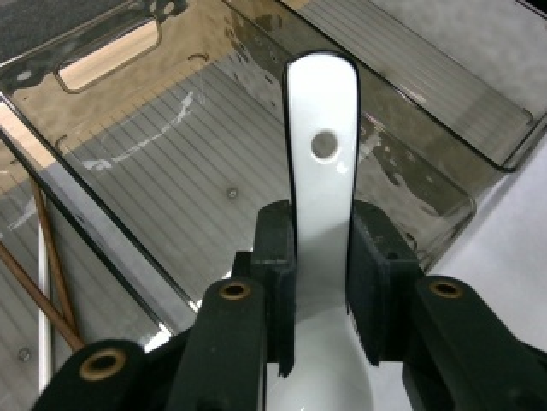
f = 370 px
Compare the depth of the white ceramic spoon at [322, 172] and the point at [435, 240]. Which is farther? point at [435, 240]
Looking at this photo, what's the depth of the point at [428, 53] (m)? 0.360
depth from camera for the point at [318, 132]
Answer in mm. 88
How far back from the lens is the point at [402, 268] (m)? 0.073
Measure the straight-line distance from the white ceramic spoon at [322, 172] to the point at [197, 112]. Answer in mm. 246
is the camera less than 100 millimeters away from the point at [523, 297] no
